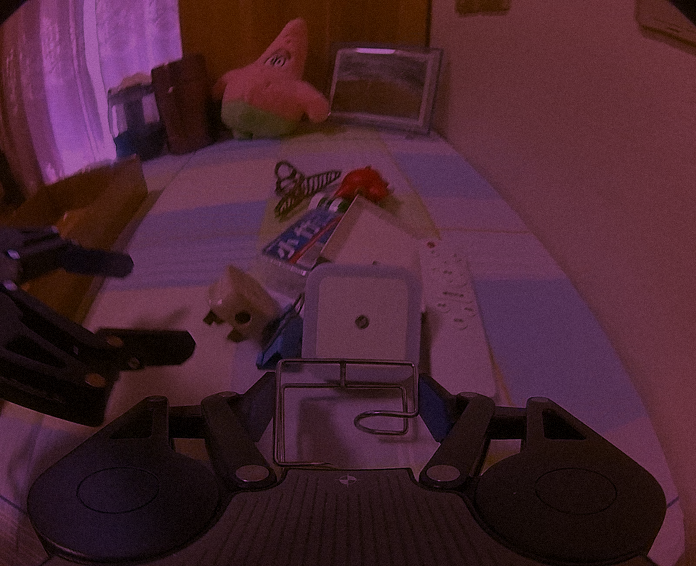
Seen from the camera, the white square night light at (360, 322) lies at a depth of eighteen centimetres.
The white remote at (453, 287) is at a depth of twenty-three centimetres.
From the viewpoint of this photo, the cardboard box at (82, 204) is thirty-nine centimetres away.
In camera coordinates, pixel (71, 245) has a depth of fifteen centimetres.
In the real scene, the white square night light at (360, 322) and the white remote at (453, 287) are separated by nine centimetres, point to point.
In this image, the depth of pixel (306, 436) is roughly seventeen centimetres.
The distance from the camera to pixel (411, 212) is thirty-four centimetres.
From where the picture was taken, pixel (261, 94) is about forty-five centimetres away.
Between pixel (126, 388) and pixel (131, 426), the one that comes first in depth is pixel (131, 426).
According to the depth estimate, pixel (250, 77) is forty-four centimetres from the camera.
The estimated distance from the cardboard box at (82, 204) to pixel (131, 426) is fifty-three centimetres.
